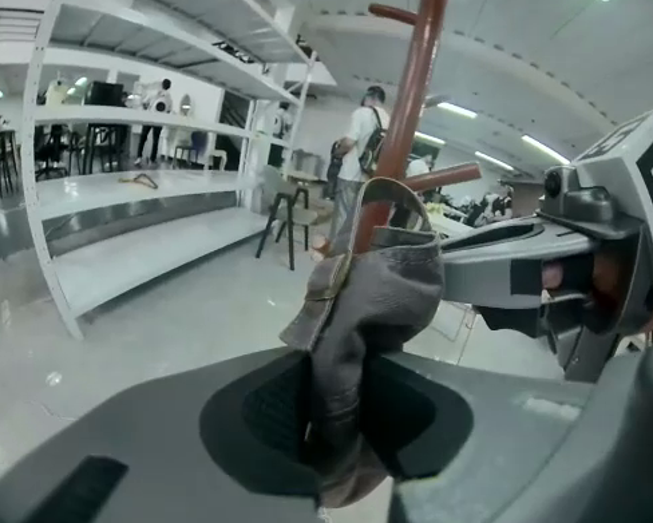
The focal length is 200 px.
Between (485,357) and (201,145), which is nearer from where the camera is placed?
(485,357)

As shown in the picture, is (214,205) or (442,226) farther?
(214,205)

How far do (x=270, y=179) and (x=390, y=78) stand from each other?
3.447 m

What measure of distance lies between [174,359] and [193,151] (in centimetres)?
425.4

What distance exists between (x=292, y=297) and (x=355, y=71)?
13.982 feet

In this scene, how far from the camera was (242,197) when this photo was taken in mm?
2332

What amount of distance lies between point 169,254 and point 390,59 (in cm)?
390.3

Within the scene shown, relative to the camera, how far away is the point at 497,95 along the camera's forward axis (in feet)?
6.503

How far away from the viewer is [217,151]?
132.66 inches

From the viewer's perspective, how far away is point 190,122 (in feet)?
2.718

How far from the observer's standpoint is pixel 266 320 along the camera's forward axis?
1.225 metres

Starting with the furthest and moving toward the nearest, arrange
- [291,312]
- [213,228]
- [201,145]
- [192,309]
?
[201,145] → [213,228] → [291,312] → [192,309]

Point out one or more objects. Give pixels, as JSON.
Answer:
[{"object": "grey fabric cap", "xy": [368, 297]}]

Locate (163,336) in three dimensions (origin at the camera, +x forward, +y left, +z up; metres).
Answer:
(0.889, 0.855, -0.412)

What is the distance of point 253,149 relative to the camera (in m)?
2.029

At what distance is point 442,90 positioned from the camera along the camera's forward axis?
2597 millimetres

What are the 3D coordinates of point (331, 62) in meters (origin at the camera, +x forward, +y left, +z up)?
(2.554, -0.051, 3.454)

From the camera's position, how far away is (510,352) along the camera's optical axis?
53.54 inches
